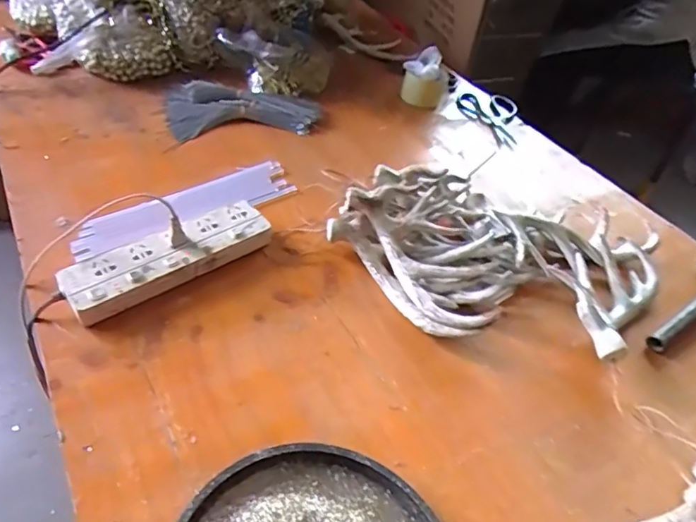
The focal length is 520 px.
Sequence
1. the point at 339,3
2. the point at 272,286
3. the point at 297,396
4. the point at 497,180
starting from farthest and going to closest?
the point at 339,3 > the point at 497,180 > the point at 272,286 > the point at 297,396

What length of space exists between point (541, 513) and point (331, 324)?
27.6cm

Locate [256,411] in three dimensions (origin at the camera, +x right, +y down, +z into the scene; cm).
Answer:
(-8.9, 14.7, 50.4)

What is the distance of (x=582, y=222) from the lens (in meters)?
0.859

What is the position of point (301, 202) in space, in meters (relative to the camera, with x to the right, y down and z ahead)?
(-0.069, -0.086, 0.765)

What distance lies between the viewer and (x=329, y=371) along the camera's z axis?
1.838ft

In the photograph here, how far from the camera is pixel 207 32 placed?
3.240 feet

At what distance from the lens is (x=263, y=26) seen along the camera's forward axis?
1.040 metres

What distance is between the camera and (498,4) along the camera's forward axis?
1763mm

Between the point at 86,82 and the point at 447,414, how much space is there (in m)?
0.801

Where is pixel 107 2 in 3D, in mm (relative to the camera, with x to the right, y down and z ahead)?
(-459, -494, 964)

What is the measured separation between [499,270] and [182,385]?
0.391 m

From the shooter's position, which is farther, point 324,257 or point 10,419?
point 10,419

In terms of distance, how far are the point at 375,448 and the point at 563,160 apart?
73.7 centimetres

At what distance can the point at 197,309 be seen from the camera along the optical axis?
1.933ft

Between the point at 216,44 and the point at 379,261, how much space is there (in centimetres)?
61.0

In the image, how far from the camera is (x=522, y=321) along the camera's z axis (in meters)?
0.660

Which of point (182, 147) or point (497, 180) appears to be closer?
point (182, 147)

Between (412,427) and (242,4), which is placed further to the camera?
(242,4)

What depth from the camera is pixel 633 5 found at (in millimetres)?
2049

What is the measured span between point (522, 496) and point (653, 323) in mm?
327

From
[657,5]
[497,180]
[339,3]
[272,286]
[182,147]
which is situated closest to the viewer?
[272,286]

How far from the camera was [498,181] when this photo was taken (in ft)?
2.992
